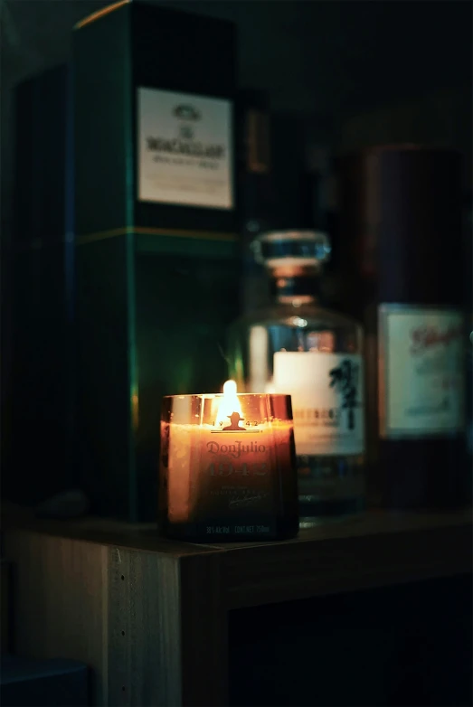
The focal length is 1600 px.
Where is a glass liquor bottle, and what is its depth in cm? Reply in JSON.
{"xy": [307, 372], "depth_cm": 117.7}
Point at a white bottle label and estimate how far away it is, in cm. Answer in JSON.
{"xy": [420, 371], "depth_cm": 125.5}
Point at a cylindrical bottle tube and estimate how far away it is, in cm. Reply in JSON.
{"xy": [410, 316], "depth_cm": 125.8}
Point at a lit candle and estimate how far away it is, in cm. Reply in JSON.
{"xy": [227, 466], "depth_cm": 104.5}
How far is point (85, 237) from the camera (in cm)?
123.3
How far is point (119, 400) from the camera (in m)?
1.188
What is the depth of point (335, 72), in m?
1.482
